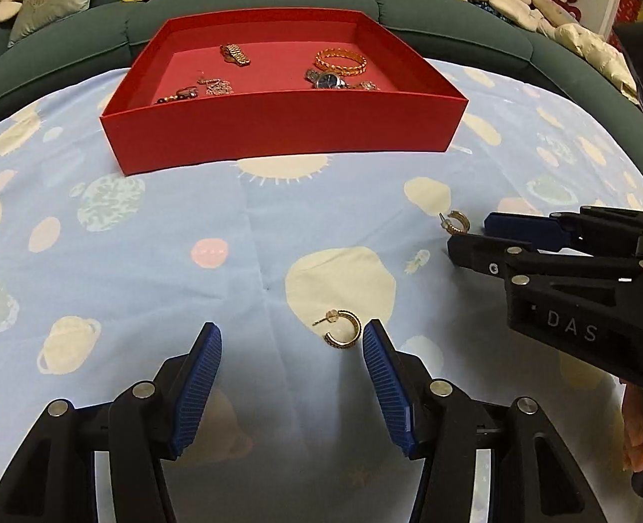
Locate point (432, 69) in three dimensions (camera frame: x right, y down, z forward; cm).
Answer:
(9.4, -15.5, 20.8)

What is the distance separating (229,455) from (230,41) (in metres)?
0.407

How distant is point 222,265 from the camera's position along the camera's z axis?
0.150 metres

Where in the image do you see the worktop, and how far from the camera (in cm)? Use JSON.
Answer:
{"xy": [142, 266], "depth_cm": 14.4}

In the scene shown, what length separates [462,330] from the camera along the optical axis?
0.145 meters

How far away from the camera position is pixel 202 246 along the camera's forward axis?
0.155 meters

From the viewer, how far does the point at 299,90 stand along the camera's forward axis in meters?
0.156

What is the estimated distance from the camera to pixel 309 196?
0.180 meters

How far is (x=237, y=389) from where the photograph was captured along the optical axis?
0.393 ft

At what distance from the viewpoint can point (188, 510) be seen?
0.288 ft

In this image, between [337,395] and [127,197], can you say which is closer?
[337,395]

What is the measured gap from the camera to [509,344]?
0.468 ft

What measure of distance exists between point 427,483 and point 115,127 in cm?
21.1

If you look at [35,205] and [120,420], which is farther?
[35,205]

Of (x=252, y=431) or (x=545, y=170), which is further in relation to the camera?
(x=545, y=170)

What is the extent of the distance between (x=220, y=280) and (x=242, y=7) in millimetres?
816

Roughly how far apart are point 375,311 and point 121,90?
8.45 inches

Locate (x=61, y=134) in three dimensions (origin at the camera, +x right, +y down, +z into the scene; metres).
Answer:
(-0.245, -0.121, 0.199)
